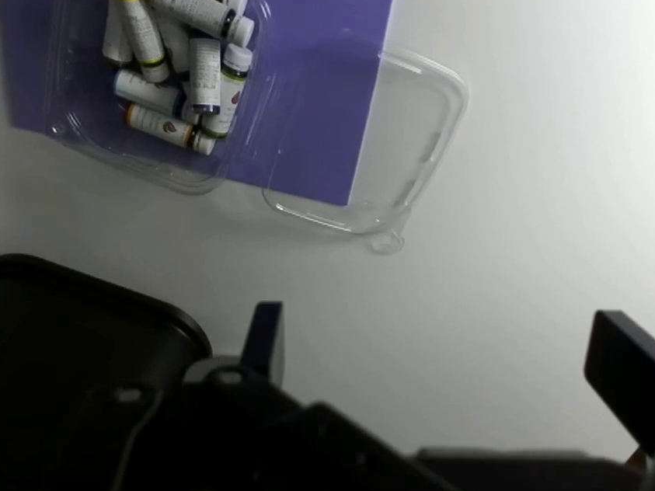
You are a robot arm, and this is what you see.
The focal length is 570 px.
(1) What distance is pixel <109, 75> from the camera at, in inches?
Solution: 20.2 inches
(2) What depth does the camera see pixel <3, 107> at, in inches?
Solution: 21.6 inches
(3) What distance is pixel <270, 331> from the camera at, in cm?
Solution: 13.8 centimetres
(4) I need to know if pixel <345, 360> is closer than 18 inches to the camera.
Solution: No
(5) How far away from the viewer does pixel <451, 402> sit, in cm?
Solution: 66.1 centimetres
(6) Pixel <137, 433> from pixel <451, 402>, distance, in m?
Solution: 0.611 metres
